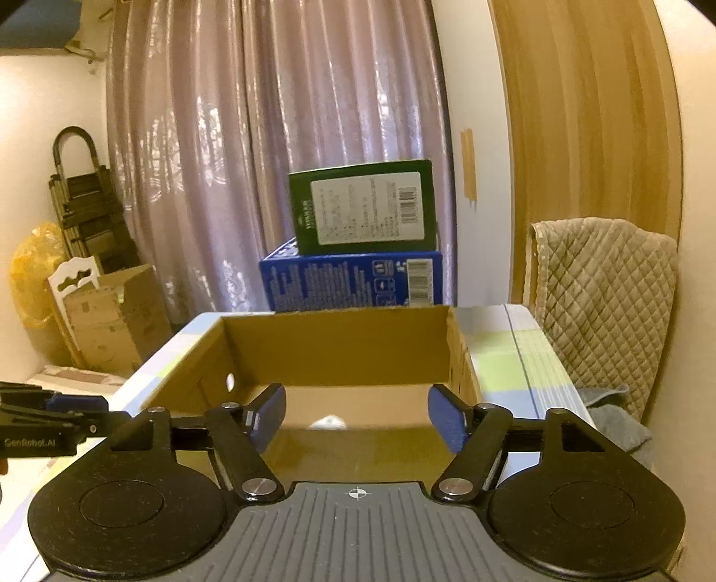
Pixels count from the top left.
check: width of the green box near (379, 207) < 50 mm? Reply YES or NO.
NO
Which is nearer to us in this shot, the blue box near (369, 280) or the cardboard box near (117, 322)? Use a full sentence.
Of the blue box near (369, 280) and the cardboard box near (117, 322), the shallower in depth is the blue box.
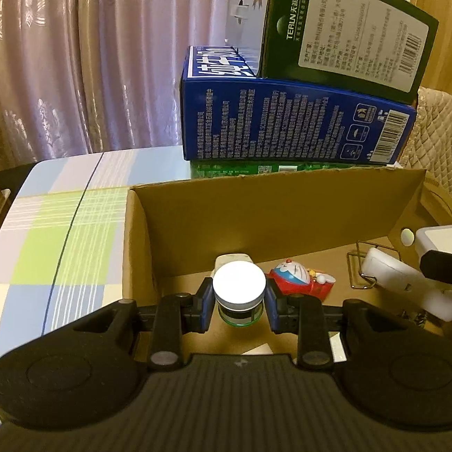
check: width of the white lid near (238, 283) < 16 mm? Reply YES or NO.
NO
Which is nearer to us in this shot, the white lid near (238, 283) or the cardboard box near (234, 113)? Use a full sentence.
Of the white lid near (238, 283) and the cardboard box near (234, 113), the shallower in depth is the white lid.
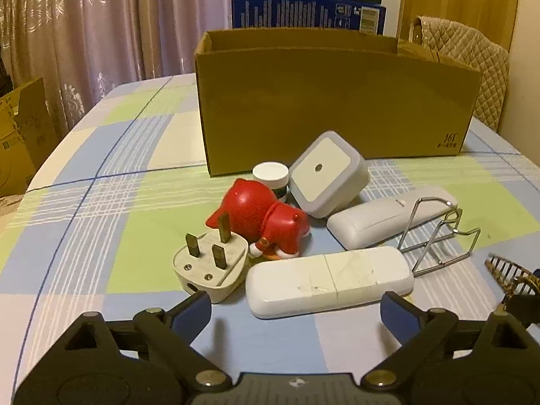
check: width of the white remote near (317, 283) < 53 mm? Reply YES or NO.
YES
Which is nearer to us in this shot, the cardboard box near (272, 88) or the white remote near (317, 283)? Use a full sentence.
Of the cardboard box near (272, 88) and the white remote near (317, 283), the shallower in depth is the white remote.
